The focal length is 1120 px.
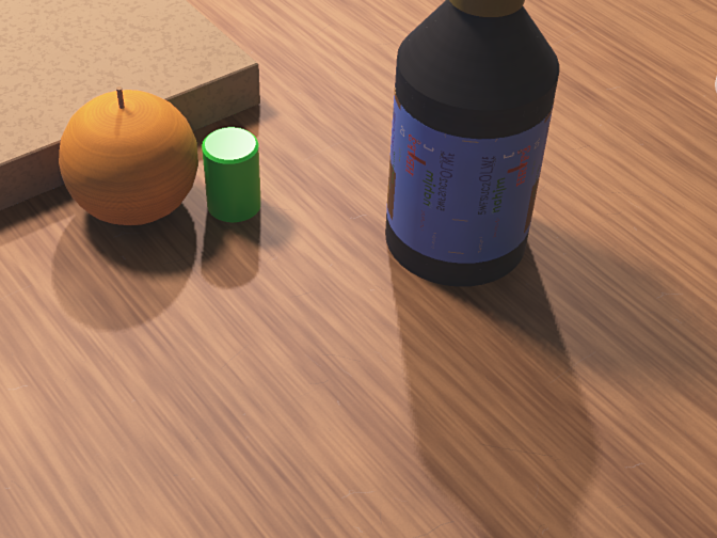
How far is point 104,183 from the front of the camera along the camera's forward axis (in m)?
0.486

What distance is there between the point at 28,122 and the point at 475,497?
279 millimetres

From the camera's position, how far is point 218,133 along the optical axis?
1.683ft

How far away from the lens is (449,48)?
0.433 metres

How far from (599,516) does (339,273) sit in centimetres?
15.9

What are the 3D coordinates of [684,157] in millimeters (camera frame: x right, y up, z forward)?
(166, 57, 572)

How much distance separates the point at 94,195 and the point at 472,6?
7.32 inches

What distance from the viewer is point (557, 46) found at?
2.096 feet

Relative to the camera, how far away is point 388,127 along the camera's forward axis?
0.582 metres

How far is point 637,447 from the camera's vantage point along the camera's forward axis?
17.46 inches

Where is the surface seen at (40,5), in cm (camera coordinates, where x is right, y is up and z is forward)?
(-17.4, 14.4, 60.6)

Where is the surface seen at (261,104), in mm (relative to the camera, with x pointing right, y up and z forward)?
(-51, 88, 593)

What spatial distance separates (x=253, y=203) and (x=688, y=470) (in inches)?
8.89

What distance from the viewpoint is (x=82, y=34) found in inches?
23.12

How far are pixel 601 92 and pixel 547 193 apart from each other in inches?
3.65

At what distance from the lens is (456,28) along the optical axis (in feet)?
1.414

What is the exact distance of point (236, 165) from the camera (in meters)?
0.502
